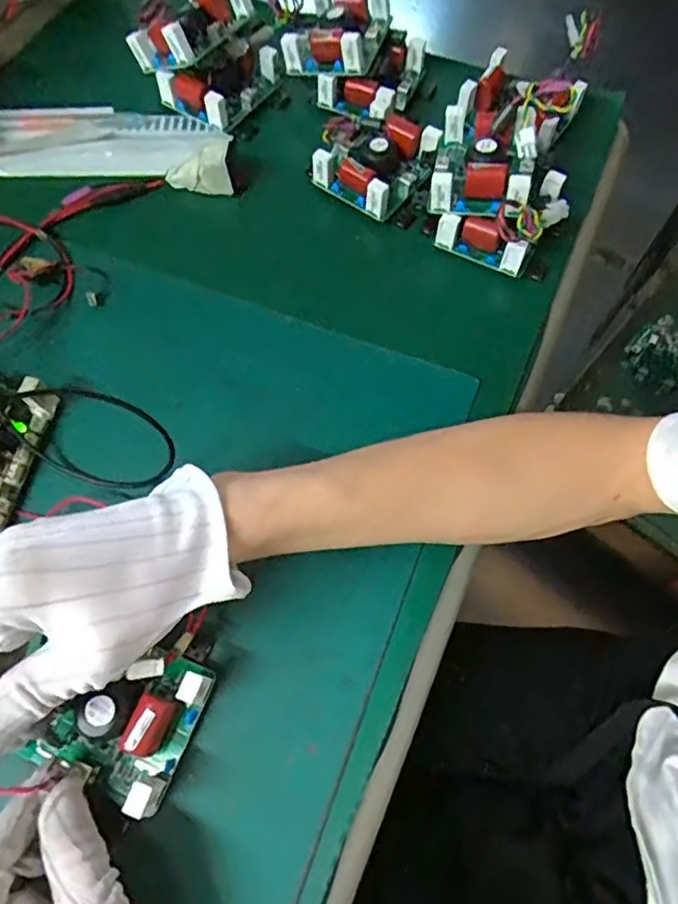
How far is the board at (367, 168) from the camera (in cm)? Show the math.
Endpoints: (321, 133), (430, 177)
True size ~ 9.3 cm
Apparent size = sqrt((430 - 321)**2 + (177 - 133)**2) = 118 px
Focal length ~ 580 px
Depth = focal length * true size / apparent size = 580 * 9.3 / 118 = 45.7 cm
